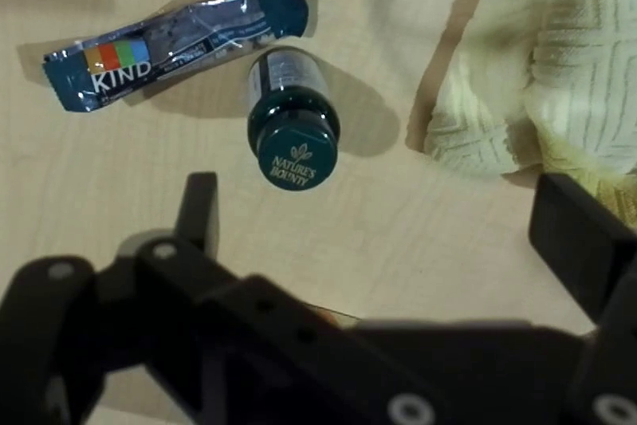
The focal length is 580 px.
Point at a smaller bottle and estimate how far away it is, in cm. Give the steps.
Pixel: (298, 122)
Endpoints: (247, 119), (338, 119)
Apparent size = 338 − 247 = 91 px
True size ≈ 4.7 cm
Depth = focal length × true size ÷ apparent size = 580 × 4.7 ÷ 91 = 30.0 cm
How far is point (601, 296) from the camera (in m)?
0.131
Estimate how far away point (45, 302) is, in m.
0.098
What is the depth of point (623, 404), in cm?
7.1
